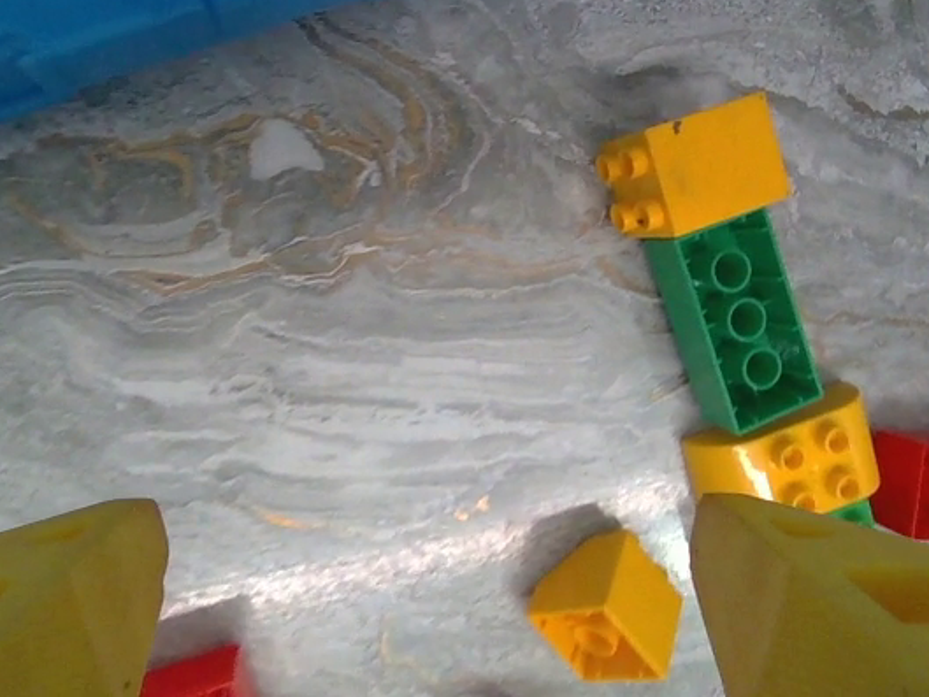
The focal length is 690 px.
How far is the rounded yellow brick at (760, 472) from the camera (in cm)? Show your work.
Real size ≈ 5.9 cm
Edges: (694, 495), (870, 436)
Size in pixels = √((870 − 694)² + (495 − 436)²) = 186 px
Distance = focal length × real size ÷ size in pixels = 690 × 5.9 ÷ 186 = 21.9 cm
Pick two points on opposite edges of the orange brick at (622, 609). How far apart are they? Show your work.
Real size ≈ 4.3 cm
Edges: (565, 660), (666, 572)
Size in pixels = √((666 − 565)² + (660 − 572)²) = 134 px
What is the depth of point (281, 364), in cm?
21.0
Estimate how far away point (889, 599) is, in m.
0.069
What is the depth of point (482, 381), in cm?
22.0
